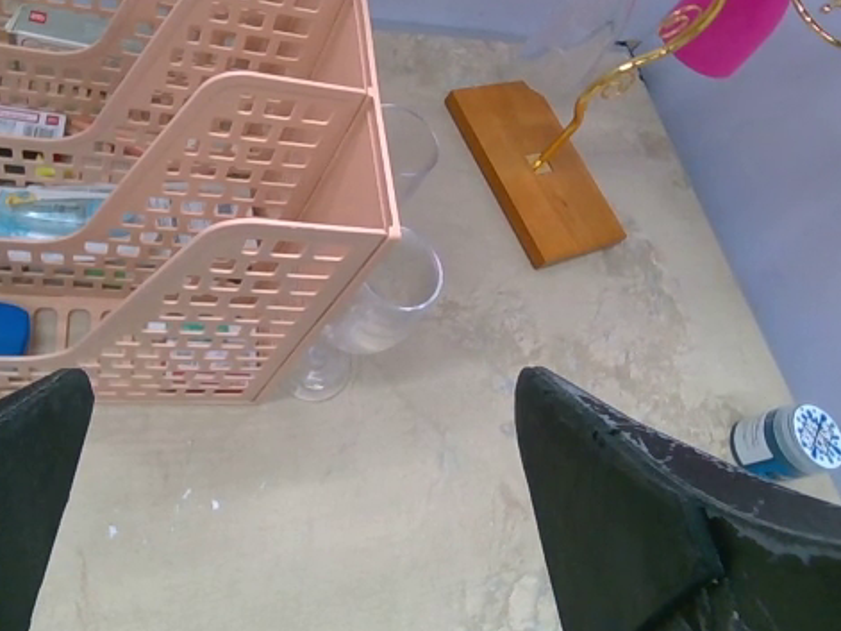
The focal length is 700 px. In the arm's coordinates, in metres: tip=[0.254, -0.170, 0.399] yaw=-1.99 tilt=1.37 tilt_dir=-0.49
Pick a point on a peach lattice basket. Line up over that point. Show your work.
Peach lattice basket: at (220, 100)
Spot straight below the gripper: (138, 577)
Error right in the picture ≈ -0.009 m, ignoring height (the point only appears right of the landing spot because of the viewpoint)
Error up in the picture ≈ 0.189 m
Picture right, in the arm's axes = (cos(yaw), sin(yaw)) = (cos(-1.99), sin(-1.99)) = (-0.407, -0.913)
Picture up, in the arm's axes = (-sin(yaw), cos(yaw)) = (0.913, -0.407)
Move = error right · picture right + error up · picture up = -0.009 · (-0.407, -0.913) + 0.189 · (0.913, -0.407) = (0.176, -0.069) m
Goal = tip + move = (0.254, -0.170) + (0.176, -0.069) = (0.430, -0.239) m
Distance to move = √(0.176² + (-0.069)²) = 0.189 m
Lined up already (within 0.02 m)? 0.189 ≥ 0.02, so no
